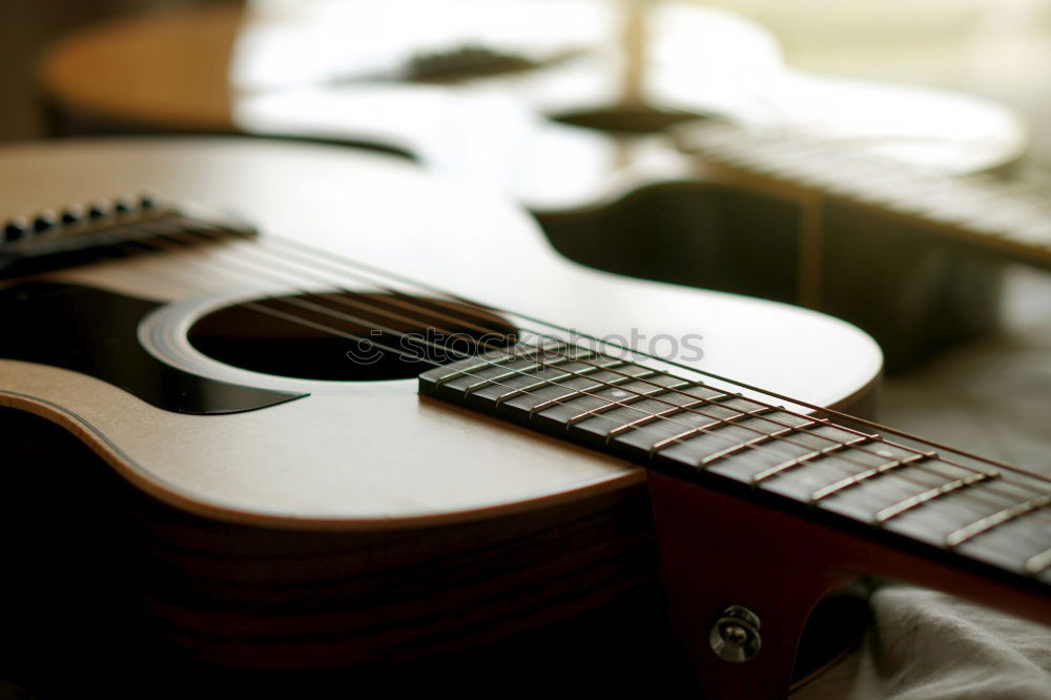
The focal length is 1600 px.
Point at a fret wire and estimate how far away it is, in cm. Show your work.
Location: (707, 427)
Edge pixels: (650, 448), (765, 407)
Apparent span = √((765 - 650)² + (448 - 407)²) = 122 px
True span ≈ 3.8 cm
Depth = focal length × true span / apparent span = 1600 × 3.8 / 122 = 49.8 cm
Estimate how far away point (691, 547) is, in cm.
48.6
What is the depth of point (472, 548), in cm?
47.8
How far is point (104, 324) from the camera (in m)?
0.595
